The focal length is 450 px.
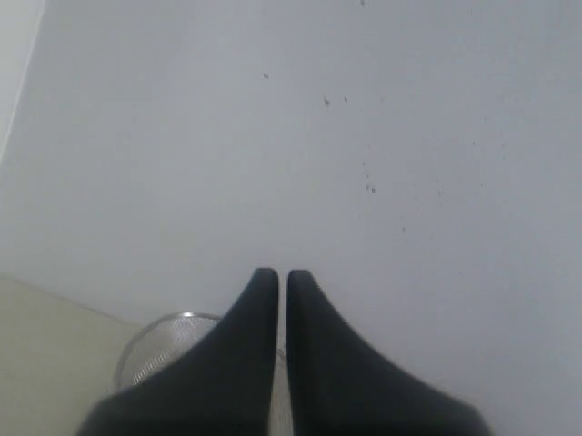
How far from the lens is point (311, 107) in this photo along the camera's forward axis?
56.5cm

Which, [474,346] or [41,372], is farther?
[474,346]

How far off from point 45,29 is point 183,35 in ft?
0.613

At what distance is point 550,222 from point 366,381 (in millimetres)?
582

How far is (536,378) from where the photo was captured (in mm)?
629

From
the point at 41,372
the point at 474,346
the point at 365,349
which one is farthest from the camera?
the point at 474,346

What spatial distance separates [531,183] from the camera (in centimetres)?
54.8

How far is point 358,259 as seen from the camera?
0.589m

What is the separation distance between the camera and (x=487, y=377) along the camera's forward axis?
2.084 feet

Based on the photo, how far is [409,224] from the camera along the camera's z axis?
0.570 meters

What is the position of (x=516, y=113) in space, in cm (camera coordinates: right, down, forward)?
(27.0, -10.1, 53.8)

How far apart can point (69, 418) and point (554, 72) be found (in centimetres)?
65.4

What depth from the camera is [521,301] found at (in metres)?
0.588

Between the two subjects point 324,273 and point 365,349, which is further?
point 324,273

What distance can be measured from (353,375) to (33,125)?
0.663m

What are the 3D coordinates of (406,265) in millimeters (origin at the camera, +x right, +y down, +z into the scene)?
(154, 89, 585)

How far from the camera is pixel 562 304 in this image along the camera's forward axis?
0.584 meters

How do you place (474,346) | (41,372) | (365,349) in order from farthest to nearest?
(474,346) → (41,372) → (365,349)

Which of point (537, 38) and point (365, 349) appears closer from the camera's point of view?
point (365, 349)

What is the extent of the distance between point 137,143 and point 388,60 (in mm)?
339

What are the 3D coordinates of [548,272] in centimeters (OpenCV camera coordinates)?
(32.8, 9.4, 57.2)

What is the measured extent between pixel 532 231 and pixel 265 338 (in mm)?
569

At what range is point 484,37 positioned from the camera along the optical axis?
1.737 feet
